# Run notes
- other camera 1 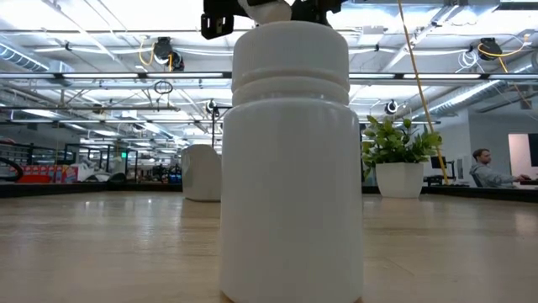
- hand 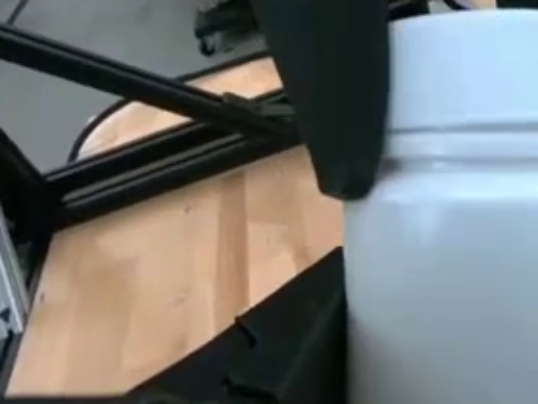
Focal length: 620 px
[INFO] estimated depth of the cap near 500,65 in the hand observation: 6.9 cm.
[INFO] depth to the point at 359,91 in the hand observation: 7.8 cm.
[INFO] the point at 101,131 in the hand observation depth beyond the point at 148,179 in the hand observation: 10.6 cm.
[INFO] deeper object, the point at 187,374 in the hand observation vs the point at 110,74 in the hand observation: The point at 110,74 in the hand observation.
